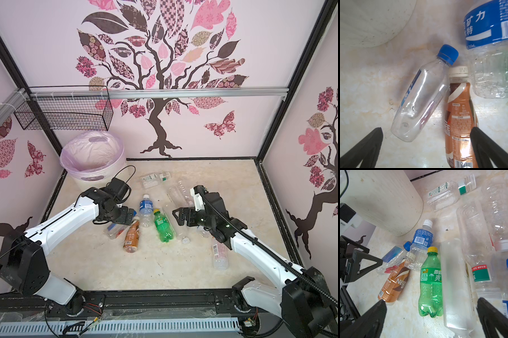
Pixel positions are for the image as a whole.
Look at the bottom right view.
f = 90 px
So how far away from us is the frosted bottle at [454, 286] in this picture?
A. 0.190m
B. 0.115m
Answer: A.
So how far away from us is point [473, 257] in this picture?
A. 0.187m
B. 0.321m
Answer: A.
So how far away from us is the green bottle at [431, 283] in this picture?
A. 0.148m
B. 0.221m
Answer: B.
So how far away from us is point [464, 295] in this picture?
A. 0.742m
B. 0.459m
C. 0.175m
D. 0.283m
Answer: C.
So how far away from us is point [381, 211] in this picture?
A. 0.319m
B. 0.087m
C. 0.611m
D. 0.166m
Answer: A.
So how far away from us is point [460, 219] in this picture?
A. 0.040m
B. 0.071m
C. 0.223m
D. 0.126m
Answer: C.
